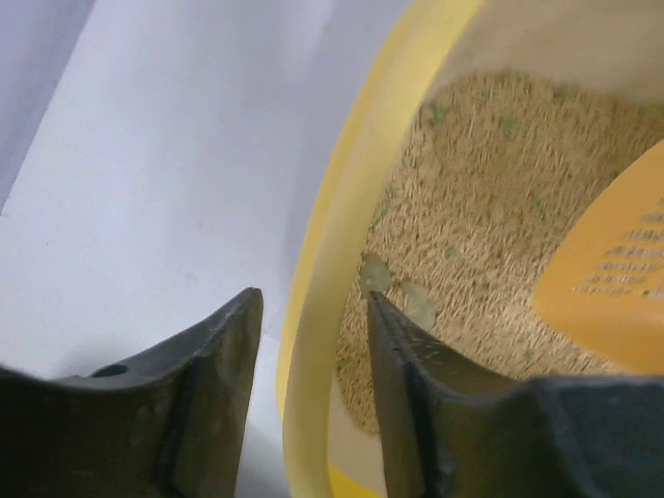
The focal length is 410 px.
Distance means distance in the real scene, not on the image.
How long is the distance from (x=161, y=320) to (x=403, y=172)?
210 mm

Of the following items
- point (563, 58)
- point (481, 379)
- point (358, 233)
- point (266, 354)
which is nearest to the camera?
point (481, 379)

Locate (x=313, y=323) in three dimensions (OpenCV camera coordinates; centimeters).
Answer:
(-0.6, 2.5, 14.5)

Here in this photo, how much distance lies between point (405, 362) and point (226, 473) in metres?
0.05

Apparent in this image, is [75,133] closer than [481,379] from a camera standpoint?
No

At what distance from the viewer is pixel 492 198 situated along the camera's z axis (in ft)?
0.79

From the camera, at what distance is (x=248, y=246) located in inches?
11.59

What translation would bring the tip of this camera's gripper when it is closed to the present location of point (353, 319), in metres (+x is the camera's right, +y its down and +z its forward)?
(0.013, 0.024, 0.111)

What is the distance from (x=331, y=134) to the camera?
0.28 metres

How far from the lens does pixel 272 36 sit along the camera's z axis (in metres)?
0.28

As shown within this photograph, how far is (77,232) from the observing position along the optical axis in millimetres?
320

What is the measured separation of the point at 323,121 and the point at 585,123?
16.2cm

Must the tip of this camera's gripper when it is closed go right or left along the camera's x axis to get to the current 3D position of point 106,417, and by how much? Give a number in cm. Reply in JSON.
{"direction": "left", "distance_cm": 1.9}

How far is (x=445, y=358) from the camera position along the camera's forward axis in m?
0.09

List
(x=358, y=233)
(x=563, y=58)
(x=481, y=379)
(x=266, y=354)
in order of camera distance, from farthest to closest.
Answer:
(x=266, y=354) → (x=563, y=58) → (x=358, y=233) → (x=481, y=379)

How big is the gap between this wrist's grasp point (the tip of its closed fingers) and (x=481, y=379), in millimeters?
75

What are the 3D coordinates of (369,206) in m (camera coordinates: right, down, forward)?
(0.013, -0.015, 0.139)

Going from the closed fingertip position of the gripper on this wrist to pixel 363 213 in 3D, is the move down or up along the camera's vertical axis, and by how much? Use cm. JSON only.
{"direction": "up", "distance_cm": 3.2}

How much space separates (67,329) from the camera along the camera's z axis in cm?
32.6

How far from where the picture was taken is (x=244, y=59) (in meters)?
0.29

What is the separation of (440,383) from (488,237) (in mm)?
185

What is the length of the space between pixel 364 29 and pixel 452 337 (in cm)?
21.0

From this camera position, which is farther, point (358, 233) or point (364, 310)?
point (364, 310)

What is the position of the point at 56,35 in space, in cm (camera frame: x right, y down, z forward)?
(-20.8, -16.4, 30.5)

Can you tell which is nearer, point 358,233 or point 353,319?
point 358,233

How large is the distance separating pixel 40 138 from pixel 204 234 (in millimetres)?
162

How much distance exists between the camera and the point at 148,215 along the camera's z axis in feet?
1.01
